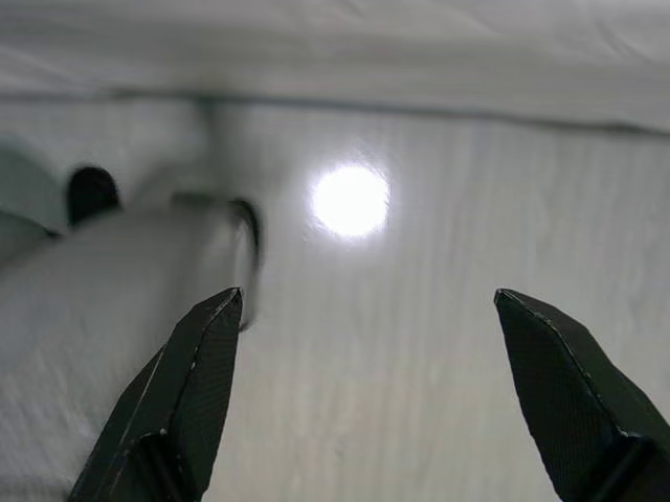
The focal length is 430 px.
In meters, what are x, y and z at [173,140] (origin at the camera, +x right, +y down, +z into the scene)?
(-0.207, -0.135, 0.542)

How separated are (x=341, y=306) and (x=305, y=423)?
204 millimetres

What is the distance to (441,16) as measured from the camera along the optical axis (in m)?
0.217

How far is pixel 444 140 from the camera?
58.9cm

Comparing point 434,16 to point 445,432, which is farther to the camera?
point 445,432

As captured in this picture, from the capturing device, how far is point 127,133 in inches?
21.00

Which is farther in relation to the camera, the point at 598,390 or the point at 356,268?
the point at 356,268

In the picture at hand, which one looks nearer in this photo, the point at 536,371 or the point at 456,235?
the point at 536,371

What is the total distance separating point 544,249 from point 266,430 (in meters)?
0.506

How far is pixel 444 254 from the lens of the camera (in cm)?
61.8

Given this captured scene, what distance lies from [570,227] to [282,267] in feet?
1.369

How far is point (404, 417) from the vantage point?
669mm

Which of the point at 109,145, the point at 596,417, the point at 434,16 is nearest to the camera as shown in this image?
the point at 596,417

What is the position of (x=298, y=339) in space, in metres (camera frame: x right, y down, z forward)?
(-0.054, 0.140, 0.635)

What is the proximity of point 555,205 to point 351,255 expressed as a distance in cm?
30.1

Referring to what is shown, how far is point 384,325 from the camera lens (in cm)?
63.8

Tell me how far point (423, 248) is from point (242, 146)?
0.290 meters

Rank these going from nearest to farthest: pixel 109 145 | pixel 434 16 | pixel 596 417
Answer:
pixel 596 417
pixel 434 16
pixel 109 145

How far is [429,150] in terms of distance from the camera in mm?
592

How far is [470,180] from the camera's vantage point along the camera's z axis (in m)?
0.600

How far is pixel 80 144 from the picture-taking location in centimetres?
52.6

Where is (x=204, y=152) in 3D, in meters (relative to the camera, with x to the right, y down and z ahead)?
(-0.170, -0.123, 0.553)
